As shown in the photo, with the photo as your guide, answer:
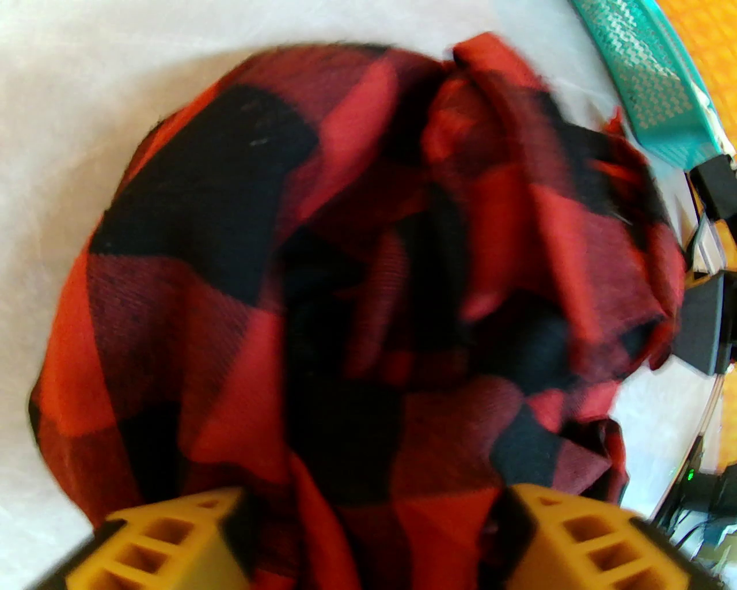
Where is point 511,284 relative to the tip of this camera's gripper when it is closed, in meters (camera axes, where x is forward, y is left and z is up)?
(0.006, -0.043, 0.051)

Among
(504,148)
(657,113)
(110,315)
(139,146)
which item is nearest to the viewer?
(110,315)

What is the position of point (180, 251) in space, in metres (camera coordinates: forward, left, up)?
(0.073, 0.039, 0.011)

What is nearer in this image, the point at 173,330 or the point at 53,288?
the point at 173,330

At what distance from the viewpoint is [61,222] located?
102 mm

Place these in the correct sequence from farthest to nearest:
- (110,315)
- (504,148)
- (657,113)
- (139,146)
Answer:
(657,113)
(139,146)
(504,148)
(110,315)

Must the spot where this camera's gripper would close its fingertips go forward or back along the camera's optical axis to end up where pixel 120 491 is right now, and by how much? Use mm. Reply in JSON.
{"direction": "back", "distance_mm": 18}

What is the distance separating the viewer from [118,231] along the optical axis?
2.82 inches

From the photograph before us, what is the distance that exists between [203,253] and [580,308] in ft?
0.301

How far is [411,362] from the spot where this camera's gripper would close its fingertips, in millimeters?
37

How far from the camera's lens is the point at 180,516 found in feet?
0.204

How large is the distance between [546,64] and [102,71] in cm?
30.4

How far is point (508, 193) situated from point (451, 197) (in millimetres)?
15

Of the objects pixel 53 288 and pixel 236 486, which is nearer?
pixel 236 486

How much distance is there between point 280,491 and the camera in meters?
0.080

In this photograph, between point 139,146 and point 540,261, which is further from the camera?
point 139,146

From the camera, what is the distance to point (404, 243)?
0.105 meters

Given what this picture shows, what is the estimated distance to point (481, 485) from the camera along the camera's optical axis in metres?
0.078

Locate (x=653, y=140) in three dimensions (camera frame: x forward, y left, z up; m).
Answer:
(0.283, -0.299, 0.173)

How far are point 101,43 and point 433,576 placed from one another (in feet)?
0.748

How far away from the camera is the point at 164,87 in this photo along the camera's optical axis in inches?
4.73

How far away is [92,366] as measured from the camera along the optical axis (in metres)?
0.071

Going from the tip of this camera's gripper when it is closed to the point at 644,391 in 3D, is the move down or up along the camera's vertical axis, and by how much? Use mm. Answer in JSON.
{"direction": "down", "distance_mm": 32}

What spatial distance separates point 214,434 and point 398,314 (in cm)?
5.8

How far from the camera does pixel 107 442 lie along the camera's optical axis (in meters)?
0.073

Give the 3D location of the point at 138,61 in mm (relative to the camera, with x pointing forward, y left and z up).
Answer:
(114, 98, 104)

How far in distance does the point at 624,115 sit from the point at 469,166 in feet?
1.179
